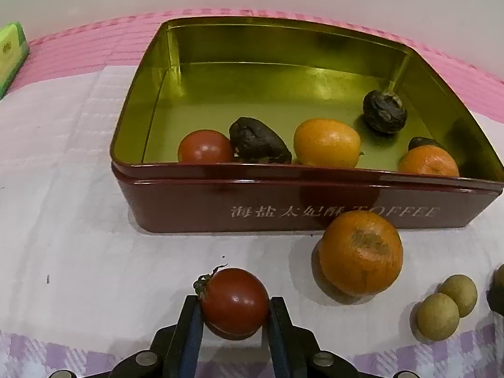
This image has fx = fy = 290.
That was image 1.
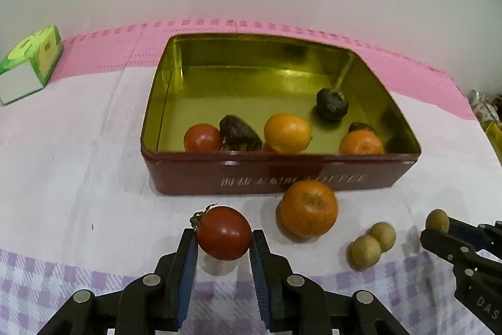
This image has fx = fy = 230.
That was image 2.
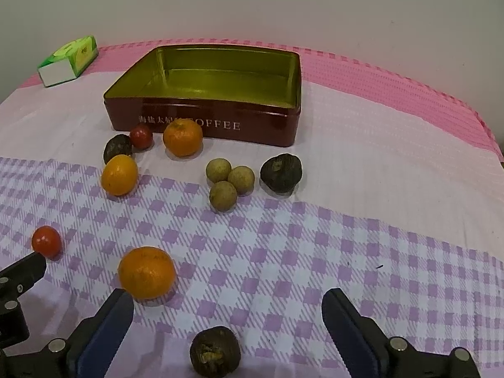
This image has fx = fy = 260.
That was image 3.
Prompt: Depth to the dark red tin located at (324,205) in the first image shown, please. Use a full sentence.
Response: Seen from the camera, the dark red tin located at (324,205) in the first image shown lies at a depth of 12.8 cm.

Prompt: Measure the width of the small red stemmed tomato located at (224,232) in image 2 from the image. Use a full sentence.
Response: To grasp the small red stemmed tomato located at (224,232) in image 2, the gripper must open about 2.6 cm.

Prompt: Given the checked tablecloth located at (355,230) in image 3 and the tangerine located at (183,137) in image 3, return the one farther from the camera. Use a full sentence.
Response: Comparing the tangerine located at (183,137) in image 3 and the checked tablecloth located at (355,230) in image 3, the more distant object is the tangerine.

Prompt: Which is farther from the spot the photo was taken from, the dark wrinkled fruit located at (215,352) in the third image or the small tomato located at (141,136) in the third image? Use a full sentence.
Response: Of the dark wrinkled fruit located at (215,352) in the third image and the small tomato located at (141,136) in the third image, the one sitting further away is the small tomato.

